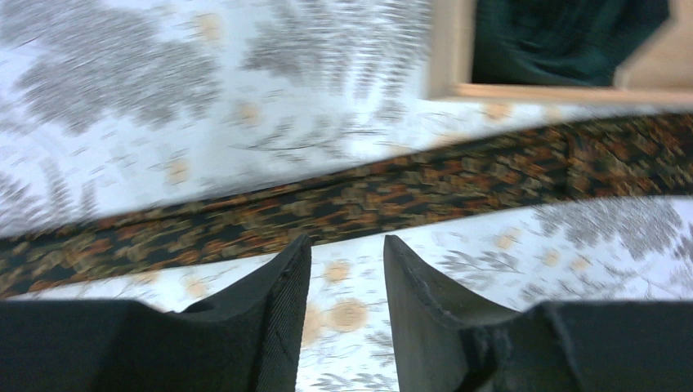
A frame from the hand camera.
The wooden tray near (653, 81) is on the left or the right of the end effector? right
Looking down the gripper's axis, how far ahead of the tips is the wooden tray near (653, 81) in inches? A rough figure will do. 6
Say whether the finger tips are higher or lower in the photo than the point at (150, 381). higher
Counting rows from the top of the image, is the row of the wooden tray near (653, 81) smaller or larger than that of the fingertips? smaller
